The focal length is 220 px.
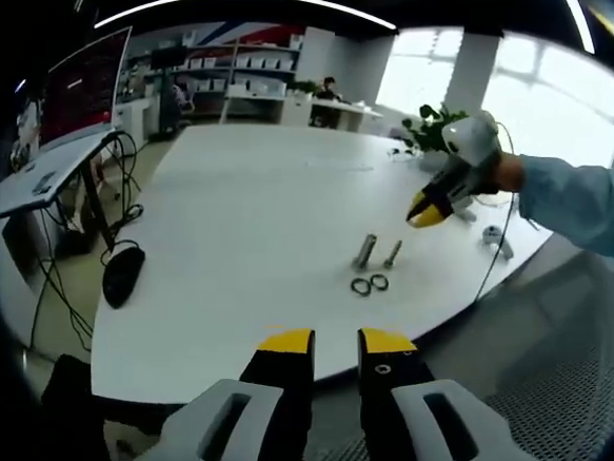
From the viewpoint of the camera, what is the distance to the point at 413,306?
1.050 feet

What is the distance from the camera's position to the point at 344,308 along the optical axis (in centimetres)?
30.7

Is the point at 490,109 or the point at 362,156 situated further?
the point at 490,109

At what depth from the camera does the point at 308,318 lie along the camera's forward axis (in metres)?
0.287

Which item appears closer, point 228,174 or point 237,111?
point 228,174

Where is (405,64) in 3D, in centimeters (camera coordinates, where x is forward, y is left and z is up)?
(300.4, -174.1, 311.5)

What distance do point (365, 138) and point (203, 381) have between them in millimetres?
1346

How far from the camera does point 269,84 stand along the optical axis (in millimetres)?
2851

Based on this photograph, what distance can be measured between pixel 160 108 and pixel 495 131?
4.261 m

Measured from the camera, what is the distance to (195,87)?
12.521ft

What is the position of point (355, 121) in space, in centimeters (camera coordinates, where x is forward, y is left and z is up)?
(328.2, -75.6, 178.1)

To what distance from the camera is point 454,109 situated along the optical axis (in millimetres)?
2227

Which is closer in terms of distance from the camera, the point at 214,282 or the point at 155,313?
the point at 155,313

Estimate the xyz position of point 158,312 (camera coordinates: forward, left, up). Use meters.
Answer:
(0.244, 0.210, -0.112)

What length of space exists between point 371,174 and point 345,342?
61.3cm

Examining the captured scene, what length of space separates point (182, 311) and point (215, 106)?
533.1cm

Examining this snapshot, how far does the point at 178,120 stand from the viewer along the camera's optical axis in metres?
3.252

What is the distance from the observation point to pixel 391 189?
67.0cm

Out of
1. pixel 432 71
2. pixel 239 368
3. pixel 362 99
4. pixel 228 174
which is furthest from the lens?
pixel 362 99

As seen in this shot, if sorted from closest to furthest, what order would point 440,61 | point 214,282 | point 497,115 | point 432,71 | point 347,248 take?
point 214,282 → point 347,248 → point 497,115 → point 440,61 → point 432,71

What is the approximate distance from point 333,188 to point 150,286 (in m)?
0.496

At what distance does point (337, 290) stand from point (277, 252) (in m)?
0.120

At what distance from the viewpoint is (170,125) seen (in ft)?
10.306
